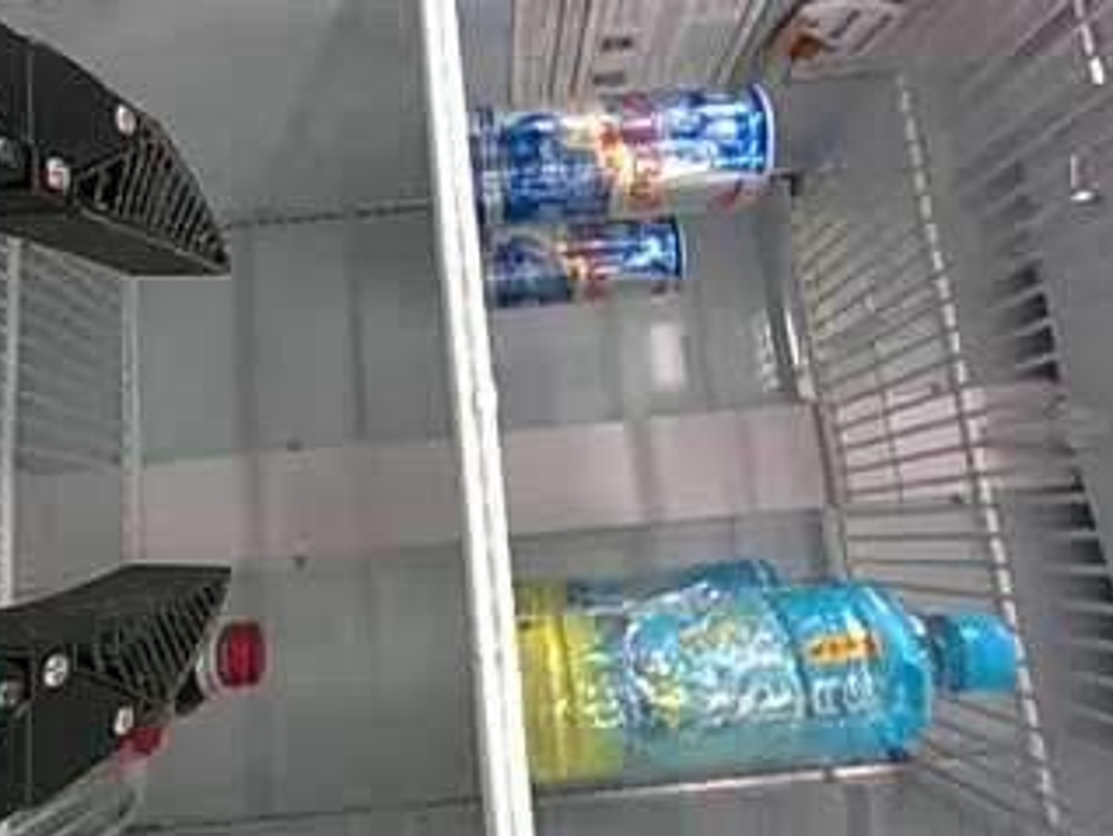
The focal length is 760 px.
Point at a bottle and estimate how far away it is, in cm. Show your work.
Location: (782, 676)
Edges: (760, 588), (778, 769)
Size in the image = √((778 - 760)² + (769 - 588)²) = 182 px
Actual size ≈ 7.2 cm
Depth = focal length · actual size / size in the image = 760 · 7.2 / 182 = 30.1 cm
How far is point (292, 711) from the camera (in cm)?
60.2
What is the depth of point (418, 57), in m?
0.443
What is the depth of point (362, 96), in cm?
47.4
